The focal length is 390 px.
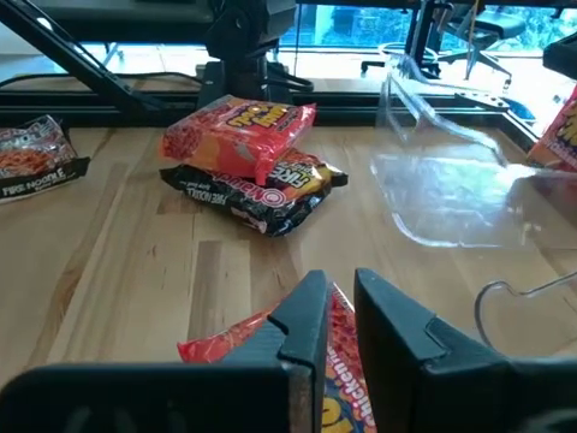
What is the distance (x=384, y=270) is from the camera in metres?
0.329

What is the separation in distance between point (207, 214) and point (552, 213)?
0.349 metres

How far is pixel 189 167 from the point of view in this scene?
0.383m

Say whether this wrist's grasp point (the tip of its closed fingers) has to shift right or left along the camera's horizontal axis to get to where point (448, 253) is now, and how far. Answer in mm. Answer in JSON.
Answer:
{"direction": "right", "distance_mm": 131}

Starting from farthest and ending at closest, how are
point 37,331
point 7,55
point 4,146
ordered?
point 7,55 → point 4,146 → point 37,331

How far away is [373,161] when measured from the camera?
1.534 ft

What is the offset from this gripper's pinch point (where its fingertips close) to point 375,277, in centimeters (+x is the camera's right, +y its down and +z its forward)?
(0.5, -0.3, -1.3)

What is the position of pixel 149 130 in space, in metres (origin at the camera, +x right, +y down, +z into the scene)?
(-0.175, -0.109, 0.503)

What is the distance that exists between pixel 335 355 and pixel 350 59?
3480 millimetres

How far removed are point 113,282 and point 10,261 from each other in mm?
89

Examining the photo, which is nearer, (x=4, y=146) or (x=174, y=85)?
(x=4, y=146)

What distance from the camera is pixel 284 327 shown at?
70mm

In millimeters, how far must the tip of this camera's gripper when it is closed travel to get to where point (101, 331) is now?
229

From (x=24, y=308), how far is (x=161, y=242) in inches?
4.24

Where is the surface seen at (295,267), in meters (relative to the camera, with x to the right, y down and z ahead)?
(0.006, 0.043, 0.328)

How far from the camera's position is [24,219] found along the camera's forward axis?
0.362m

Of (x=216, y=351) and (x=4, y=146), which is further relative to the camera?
(x=4, y=146)

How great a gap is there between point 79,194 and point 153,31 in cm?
48.0

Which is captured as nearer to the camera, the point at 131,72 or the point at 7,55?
the point at 131,72

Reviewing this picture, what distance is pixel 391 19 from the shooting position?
10.807ft

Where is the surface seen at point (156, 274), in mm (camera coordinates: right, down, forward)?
(-105, 47, 317)

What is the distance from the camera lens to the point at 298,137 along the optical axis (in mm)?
398

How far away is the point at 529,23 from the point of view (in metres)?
3.046

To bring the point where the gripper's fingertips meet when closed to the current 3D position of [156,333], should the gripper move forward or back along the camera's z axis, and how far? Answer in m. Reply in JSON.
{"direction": "forward", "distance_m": 0.166}

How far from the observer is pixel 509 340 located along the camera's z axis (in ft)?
0.909

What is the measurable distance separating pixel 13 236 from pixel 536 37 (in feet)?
12.944

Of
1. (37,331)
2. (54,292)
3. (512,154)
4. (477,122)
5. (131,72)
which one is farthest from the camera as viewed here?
(131,72)
